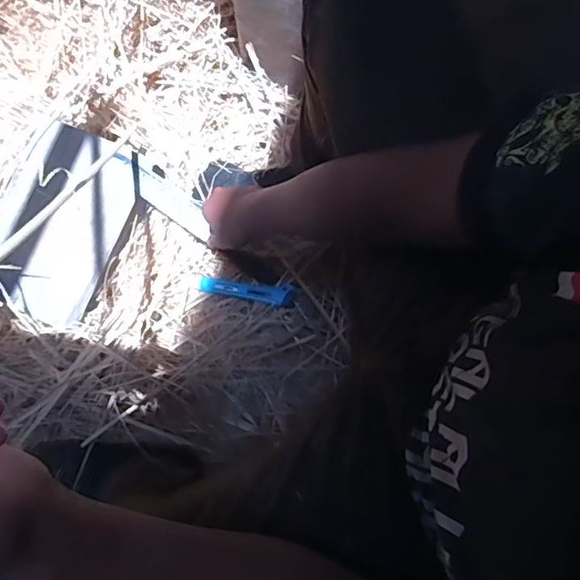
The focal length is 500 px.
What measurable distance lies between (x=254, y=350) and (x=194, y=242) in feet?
0.646

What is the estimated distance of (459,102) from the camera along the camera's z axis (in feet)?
1.508

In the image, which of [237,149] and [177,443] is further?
[237,149]

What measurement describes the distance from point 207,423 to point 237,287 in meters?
0.216

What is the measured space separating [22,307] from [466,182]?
63.2 centimetres

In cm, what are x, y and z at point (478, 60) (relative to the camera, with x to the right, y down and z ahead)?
(16.6, -20.1, 43.9)

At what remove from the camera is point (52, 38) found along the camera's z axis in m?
0.814

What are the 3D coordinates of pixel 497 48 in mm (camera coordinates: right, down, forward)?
(178, -208, 429)

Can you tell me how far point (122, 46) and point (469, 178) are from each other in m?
0.731

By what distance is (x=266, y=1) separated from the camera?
0.717 metres

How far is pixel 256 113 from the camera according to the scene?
879 mm

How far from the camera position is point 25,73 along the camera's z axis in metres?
0.812

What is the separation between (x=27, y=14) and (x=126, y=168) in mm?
331

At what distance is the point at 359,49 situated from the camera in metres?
0.457

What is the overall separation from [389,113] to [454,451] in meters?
0.322

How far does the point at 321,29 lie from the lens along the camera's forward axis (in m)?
0.450

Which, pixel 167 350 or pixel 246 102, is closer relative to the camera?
pixel 167 350

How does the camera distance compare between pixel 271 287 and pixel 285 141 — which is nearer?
pixel 271 287

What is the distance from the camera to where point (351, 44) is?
0.455 metres

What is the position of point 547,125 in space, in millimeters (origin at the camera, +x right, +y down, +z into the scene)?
(140, -90, 272)

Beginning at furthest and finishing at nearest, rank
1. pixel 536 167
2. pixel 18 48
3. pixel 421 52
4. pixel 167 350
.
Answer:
pixel 18 48
pixel 167 350
pixel 421 52
pixel 536 167

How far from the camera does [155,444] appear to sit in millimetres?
750

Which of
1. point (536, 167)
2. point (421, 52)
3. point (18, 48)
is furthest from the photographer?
point (18, 48)
